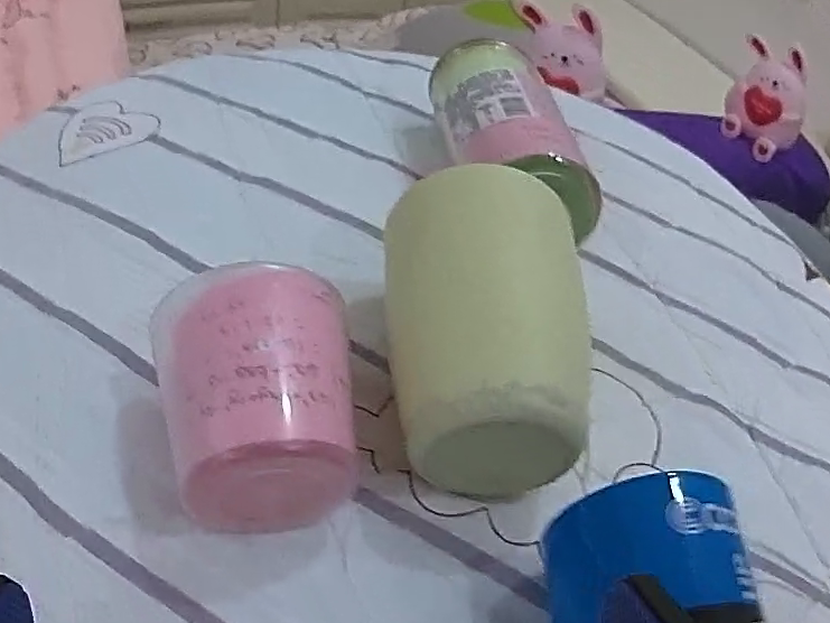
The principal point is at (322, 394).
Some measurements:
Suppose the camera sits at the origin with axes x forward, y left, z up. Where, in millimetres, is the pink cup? (207, 19, 11)
